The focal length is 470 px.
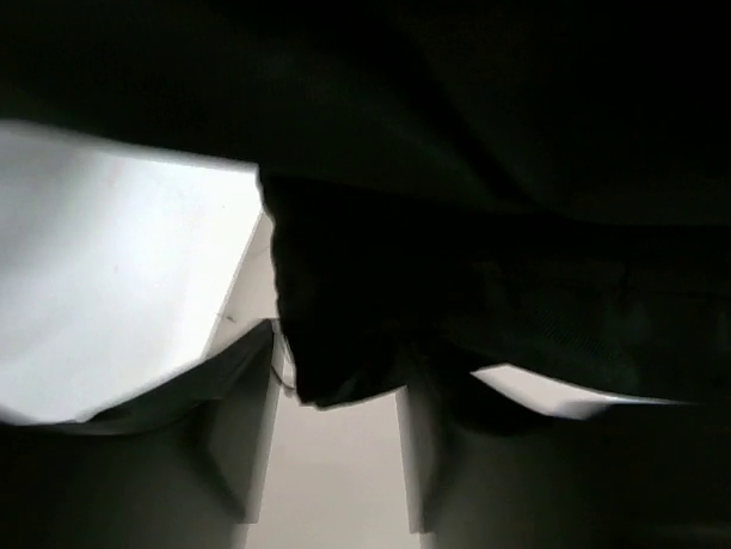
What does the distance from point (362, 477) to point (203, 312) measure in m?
0.32

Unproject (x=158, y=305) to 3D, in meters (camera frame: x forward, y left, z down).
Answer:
(0.319, 0.143, 0.021)

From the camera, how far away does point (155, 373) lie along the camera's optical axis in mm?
382

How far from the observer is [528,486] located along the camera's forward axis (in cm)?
4.2

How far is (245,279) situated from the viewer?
621mm

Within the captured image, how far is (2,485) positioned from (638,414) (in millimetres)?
50

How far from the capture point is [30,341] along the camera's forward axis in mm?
176

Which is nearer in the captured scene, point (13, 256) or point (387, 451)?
point (13, 256)

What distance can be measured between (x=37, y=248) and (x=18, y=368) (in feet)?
0.17

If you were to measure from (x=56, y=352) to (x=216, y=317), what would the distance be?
1.227 feet

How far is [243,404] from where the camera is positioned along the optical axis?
0.10 meters

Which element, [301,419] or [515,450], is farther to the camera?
[301,419]

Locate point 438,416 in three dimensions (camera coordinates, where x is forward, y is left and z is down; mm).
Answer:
(77, -12, 23)

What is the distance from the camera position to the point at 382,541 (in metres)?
0.61

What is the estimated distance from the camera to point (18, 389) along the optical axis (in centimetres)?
18.1

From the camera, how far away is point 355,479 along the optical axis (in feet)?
2.04

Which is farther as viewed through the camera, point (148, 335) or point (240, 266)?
point (240, 266)
